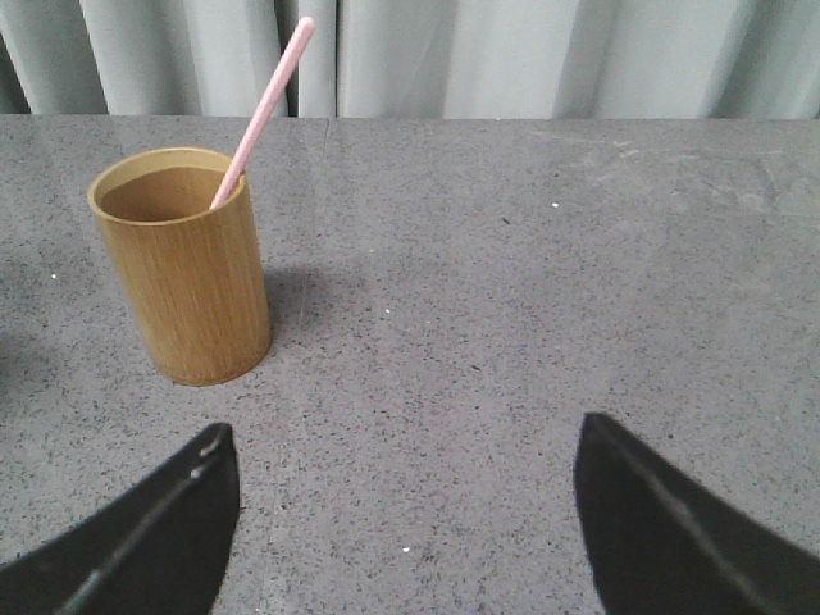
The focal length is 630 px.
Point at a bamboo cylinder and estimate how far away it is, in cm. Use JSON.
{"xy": [186, 259], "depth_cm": 33.5}
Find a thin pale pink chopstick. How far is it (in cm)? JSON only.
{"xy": [305, 26], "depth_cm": 31.2}
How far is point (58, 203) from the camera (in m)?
0.56
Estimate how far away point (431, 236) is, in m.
0.53
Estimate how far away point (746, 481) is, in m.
0.37
